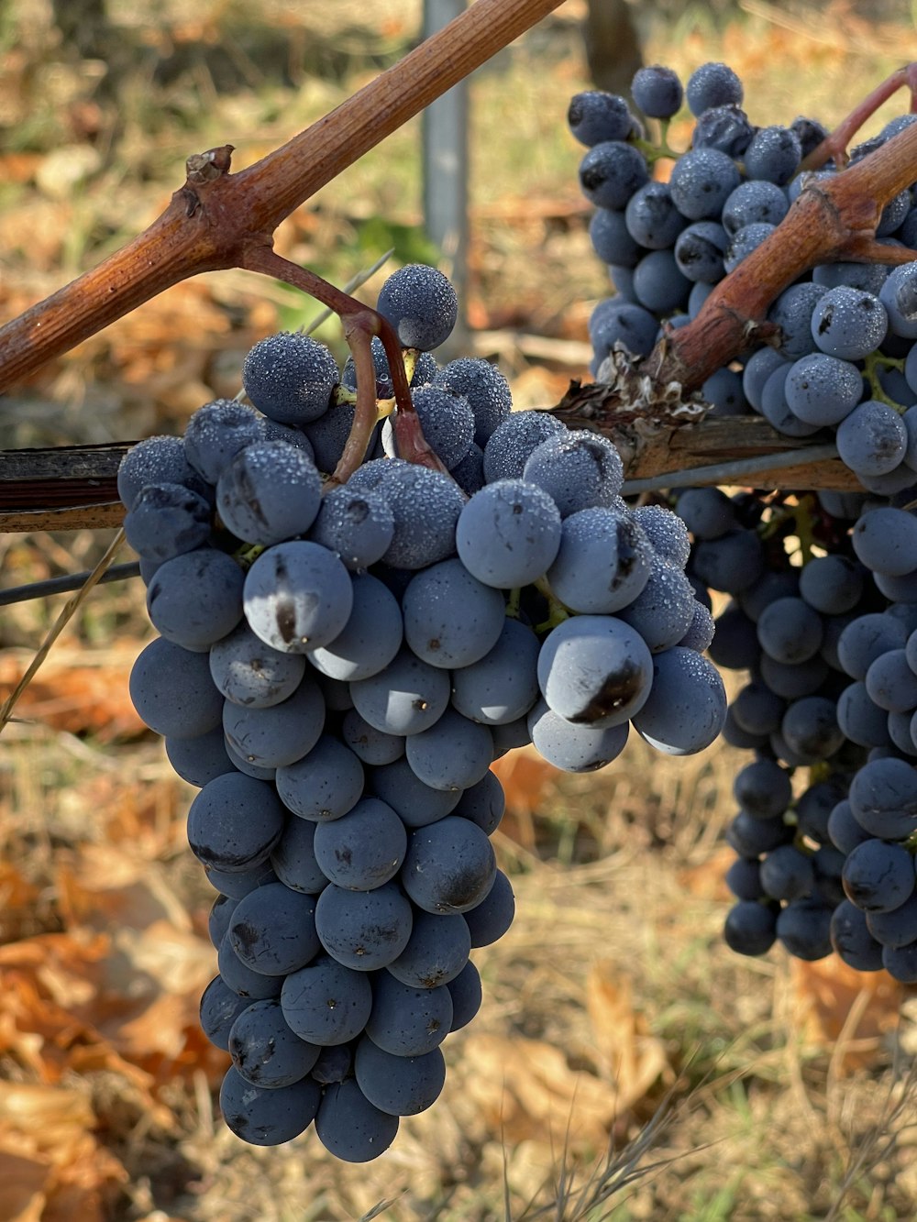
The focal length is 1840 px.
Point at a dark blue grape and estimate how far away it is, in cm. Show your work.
Pixel: (268, 1108)
Edges: (220, 1106), (317, 1111)
Apparent size = sqrt((317 - 220)^2 + (1111 - 1106)^2) = 97 px
Actual size: about 1.4 cm
Distance = focal length * actual size / apparent size = 1840 * 1.4 / 97 = 26.6 cm
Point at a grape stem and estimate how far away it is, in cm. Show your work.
Pixel: (362, 362)
Edges: (259, 242), (433, 469)
Apparent size = sqrt((433 - 259)^2 + (469 - 242)^2) = 286 px
Actual size: about 4.0 cm
Distance = focal length * actual size / apparent size = 1840 * 4.0 / 286 = 25.7 cm
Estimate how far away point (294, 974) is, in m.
0.267
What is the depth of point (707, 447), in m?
0.323
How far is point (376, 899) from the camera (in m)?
0.258
